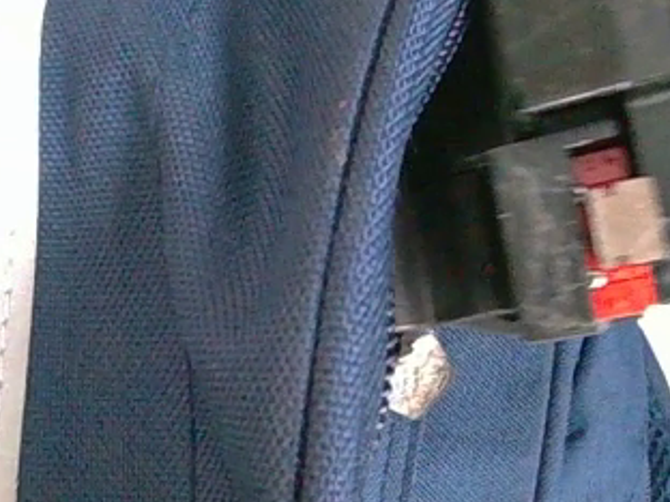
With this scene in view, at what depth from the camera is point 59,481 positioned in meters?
0.13

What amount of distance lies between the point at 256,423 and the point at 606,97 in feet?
0.17

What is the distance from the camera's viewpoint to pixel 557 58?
95 millimetres

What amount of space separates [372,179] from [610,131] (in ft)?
0.10

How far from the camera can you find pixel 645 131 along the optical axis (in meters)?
0.10

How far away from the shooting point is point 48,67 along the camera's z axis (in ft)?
0.46

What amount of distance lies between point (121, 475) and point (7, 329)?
3.1cm

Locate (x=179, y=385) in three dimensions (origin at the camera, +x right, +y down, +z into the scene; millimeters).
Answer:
(-23, 20, 120)

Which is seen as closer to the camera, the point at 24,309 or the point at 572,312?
the point at 572,312

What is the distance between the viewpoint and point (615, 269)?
0.10m

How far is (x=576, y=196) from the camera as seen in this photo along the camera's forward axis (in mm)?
100

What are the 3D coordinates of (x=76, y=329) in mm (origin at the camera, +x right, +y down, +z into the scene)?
(-41, 12, 130)

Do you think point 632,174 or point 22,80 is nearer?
point 632,174

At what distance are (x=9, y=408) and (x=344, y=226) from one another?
3.02 inches

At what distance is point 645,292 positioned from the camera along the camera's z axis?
0.353 feet

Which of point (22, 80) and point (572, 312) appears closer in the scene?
point (572, 312)

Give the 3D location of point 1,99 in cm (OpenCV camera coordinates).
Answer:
(-5.7, -2.6, 14.1)

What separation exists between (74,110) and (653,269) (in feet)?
0.30

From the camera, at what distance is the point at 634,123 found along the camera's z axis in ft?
0.32

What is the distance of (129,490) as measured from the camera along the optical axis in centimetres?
12.1

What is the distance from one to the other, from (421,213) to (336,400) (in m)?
0.05
